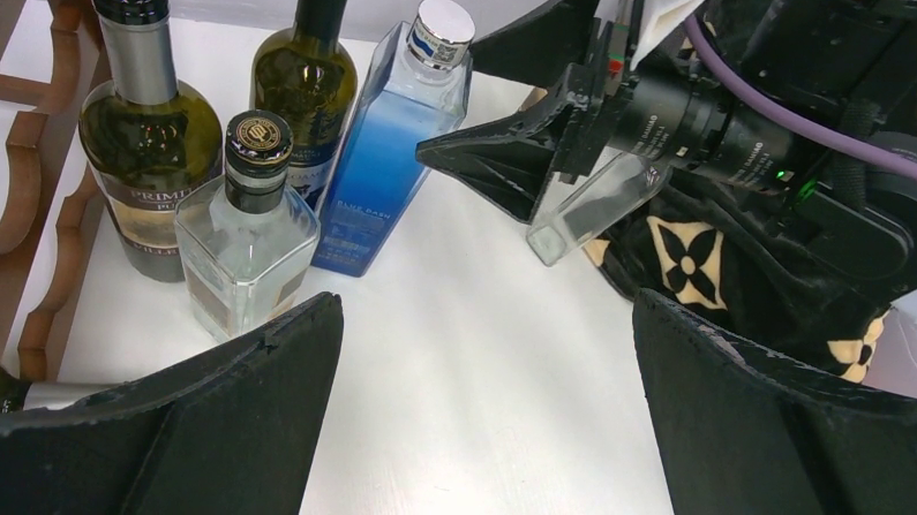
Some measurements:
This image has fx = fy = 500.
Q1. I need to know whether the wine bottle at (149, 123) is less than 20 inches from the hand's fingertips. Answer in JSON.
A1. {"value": true}

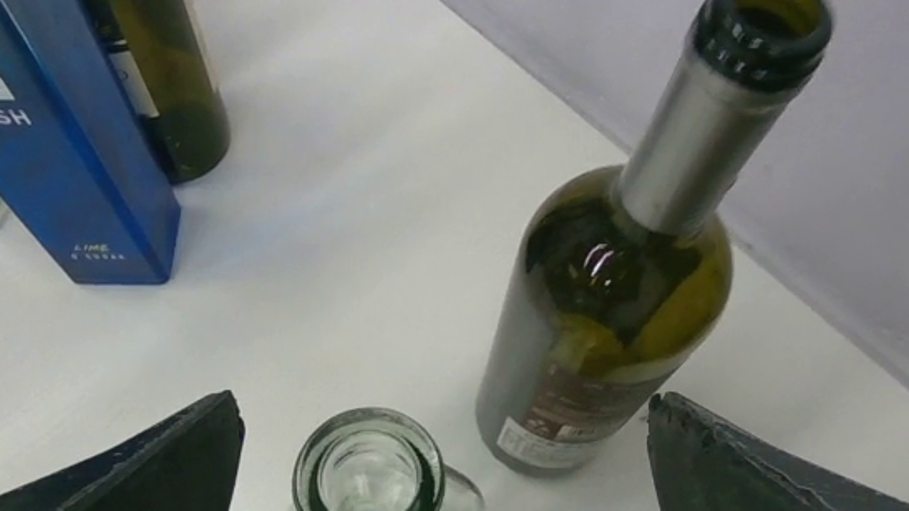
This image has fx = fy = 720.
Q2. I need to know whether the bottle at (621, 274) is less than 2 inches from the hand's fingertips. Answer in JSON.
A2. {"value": false}

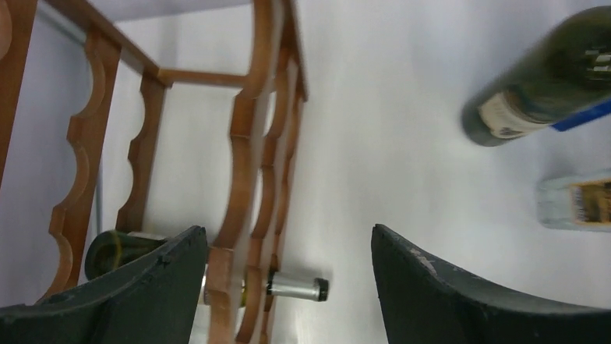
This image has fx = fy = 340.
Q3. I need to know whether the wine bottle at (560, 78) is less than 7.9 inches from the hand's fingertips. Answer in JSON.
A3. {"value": false}

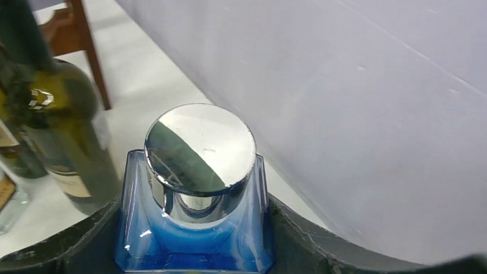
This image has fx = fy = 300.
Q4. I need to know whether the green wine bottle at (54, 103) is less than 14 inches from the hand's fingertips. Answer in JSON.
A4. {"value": true}

